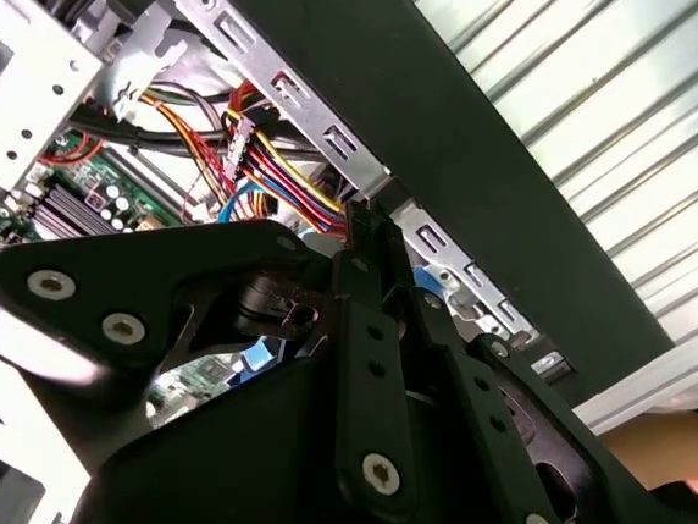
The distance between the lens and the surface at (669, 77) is three hundred fifteen millimetres.
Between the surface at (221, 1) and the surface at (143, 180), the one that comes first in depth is the surface at (221, 1).
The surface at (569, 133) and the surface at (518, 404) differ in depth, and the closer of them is the surface at (518, 404).
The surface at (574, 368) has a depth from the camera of one hundred ninety-eight millimetres.
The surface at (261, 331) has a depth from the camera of one hundred ten millimetres.
